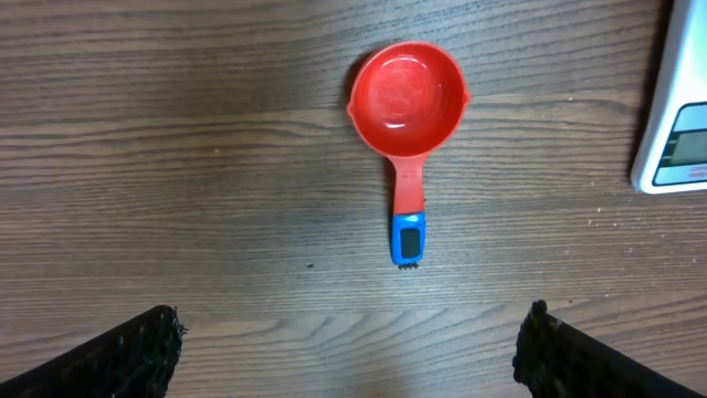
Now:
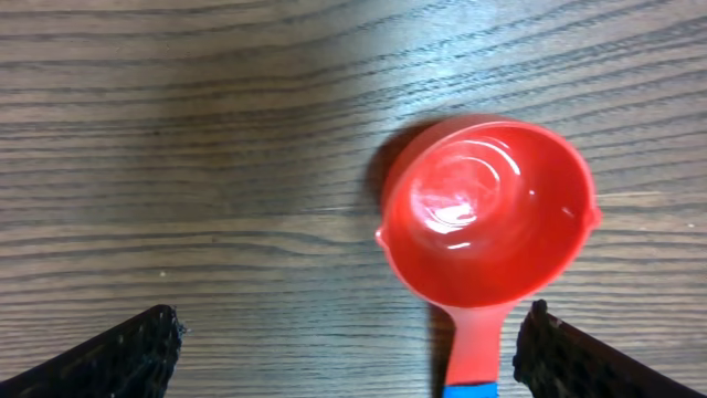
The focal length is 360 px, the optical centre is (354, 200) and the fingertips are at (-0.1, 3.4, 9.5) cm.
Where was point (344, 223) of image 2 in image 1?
[330, 114]
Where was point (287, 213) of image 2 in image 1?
[295, 109]
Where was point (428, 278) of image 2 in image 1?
[379, 141]
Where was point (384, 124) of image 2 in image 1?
[353, 51]
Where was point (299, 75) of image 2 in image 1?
[301, 19]
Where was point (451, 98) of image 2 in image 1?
[393, 34]
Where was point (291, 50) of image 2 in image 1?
[295, 4]
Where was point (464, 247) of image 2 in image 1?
[403, 126]
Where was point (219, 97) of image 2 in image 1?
[252, 33]
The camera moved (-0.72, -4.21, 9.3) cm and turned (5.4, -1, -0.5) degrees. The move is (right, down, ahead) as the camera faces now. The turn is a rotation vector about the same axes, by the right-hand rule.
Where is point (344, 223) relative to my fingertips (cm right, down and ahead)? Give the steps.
In image 1: (330, 114)
Lens distortion: small
Corrected for the turn = (330, 114) rotated by (-5.4, 1, 0.5) degrees = (337, 149)
Parallax in y = 149 − 223 = -74 px
Pixels from centre = 149 − 200 = -51 px
Depth = (focal length × move down − pixels from centre × move ahead) / parallax = (360 × (-4.21) − (-51) × 9.3) / (-74) = (-1515.6 − (-474.3)) / (-74) = -1041.3 / (-74) = 14.1 cm
Right of the camera = (x − centre x) × depth / focal length = (344 − 354) × 14.1 / 360 = -0.4 cm
Down from the camera = (y − centre y) × depth / focal length = (223 − 200) × 14.1 / 360 = 0.9 cm
Offset = (right, down, depth) − fingertips = (-0.4, 0.9, 14.1) − (-0.1, 3.4, 9.5) = (-0.3, -2.5, 4.6) cm
Between the fingers? no
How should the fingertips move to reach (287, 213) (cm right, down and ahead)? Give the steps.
In image 1: (295, 109)
Lens distortion: small
Corrected for the turn = (295, 109) rotated by (-5.4, 1, 0.5) degrees = (303, 144)
Parallax in y = 144 − 213 = -69 px
Pixels from centre = 144 − 200 = -56 px
Depth = (focal length × move down − pixels from centre × move ahead) / parallax = (360 × (-4.21) − (-56) × 9.3) / (-69) = (-1515.6 − (-520.8)) / (-69) = -994.8 / (-69) = 14.4 cm
Right of the camera = (x − centre x) × depth / focal length = (287 − 354) × 14.4 / 360 = -2.7 cm
Down from the camera = (y − centre y) × depth / focal length = (213 − 200) × 14.4 / 360 = 0.5 cm
Offset = (right, down, depth) − fingertips = (-2.7, 0.5, 14.4) − (-0.1, 3.4, 9.5) = (-2.6, -2.9, 4.9) cm
Between the fingers? no
